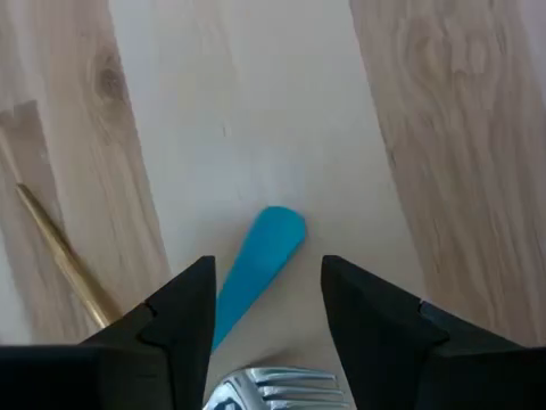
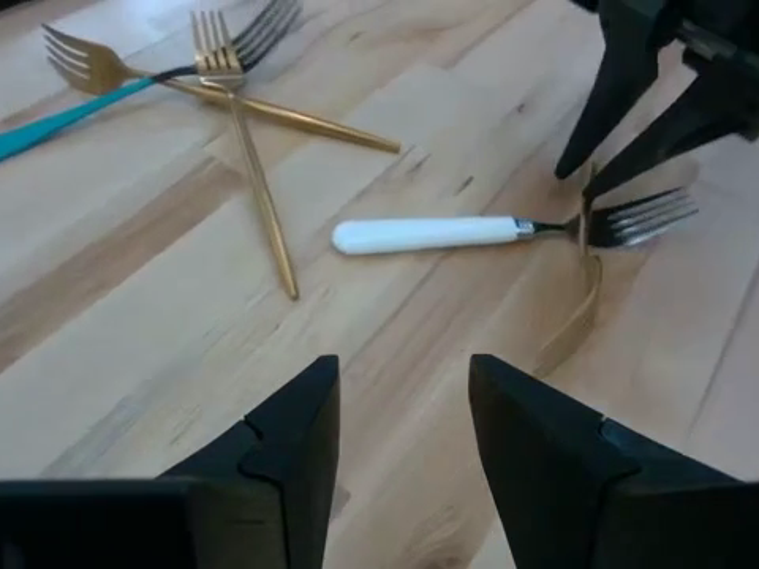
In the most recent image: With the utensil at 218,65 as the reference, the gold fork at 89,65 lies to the left in the picture.
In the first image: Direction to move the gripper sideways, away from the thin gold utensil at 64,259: right.
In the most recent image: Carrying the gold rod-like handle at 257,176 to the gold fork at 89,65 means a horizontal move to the left in the frame.
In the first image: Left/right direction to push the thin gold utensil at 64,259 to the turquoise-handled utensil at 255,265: right.
